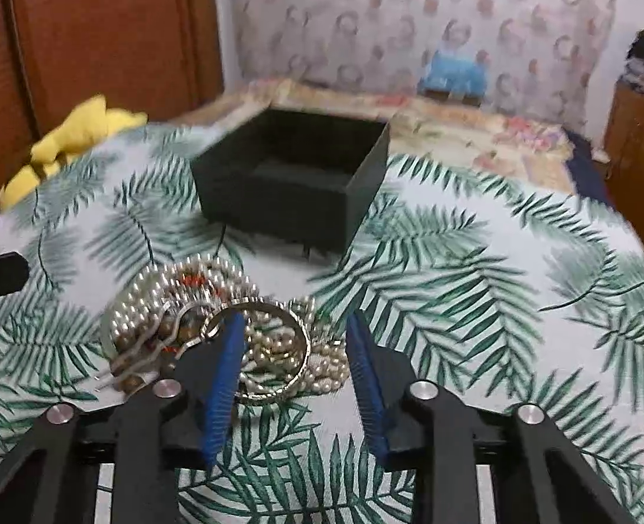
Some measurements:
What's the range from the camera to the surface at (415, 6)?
I'd estimate 157.1 cm.
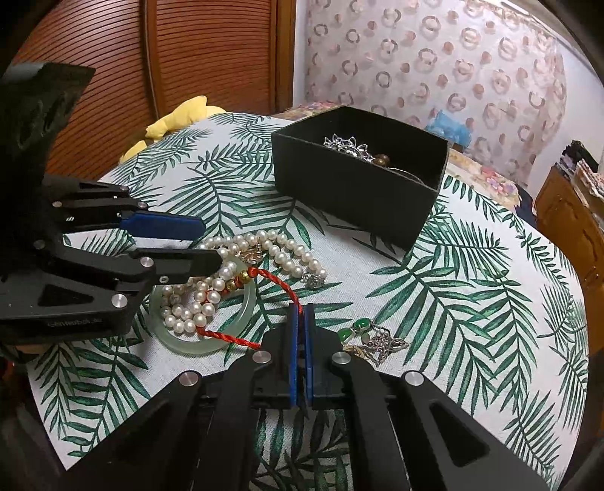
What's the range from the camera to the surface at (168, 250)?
I'd estimate 10.9 cm.
